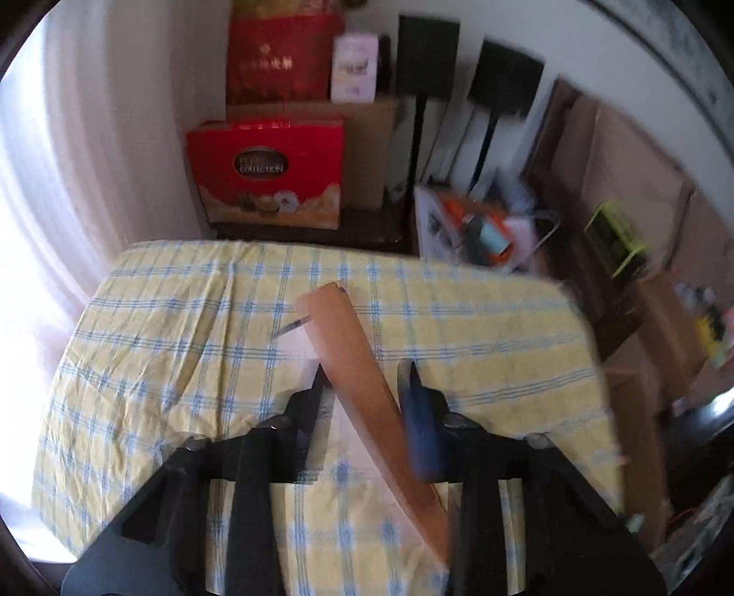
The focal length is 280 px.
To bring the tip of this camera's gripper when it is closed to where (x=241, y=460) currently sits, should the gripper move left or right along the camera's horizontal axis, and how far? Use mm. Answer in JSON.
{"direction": "left", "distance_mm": 30}

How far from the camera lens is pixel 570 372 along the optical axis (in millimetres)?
225

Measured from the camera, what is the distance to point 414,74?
500 millimetres

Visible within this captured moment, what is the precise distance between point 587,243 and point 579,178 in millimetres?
346

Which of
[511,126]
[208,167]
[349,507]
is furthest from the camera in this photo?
[511,126]

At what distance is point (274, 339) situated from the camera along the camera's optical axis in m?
0.229

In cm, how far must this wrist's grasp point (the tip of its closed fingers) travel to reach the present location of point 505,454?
7.9

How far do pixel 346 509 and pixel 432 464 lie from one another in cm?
13.0

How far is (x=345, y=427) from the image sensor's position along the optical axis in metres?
0.187

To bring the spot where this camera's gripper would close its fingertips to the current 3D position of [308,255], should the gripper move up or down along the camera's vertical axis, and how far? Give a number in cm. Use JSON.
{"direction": "up", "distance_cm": 7.8}

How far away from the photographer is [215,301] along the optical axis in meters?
0.245

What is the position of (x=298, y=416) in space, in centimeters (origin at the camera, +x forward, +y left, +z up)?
(8.0, 2.0, -3.7)

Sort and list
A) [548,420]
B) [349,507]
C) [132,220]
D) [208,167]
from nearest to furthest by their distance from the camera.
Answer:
[349,507], [548,420], [132,220], [208,167]

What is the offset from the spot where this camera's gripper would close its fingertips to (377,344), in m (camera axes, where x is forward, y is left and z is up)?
(0.105, -0.011, -0.006)

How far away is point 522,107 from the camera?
23.08 inches

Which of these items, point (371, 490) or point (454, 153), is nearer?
point (371, 490)

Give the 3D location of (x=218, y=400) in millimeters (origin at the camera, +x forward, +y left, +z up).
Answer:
(186, 113, -80)

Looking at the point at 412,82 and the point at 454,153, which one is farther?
the point at 454,153

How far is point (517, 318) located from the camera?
0.267m

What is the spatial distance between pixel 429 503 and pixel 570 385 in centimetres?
21.0

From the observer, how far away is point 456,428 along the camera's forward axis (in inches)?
2.86

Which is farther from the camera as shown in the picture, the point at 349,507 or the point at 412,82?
the point at 412,82

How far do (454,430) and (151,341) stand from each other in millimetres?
263

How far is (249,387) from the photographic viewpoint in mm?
198

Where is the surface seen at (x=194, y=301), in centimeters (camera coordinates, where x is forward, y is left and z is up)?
(24.1, 16.7, -0.6)

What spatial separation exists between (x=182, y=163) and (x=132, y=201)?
11.5 cm

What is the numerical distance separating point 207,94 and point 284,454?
2.147ft
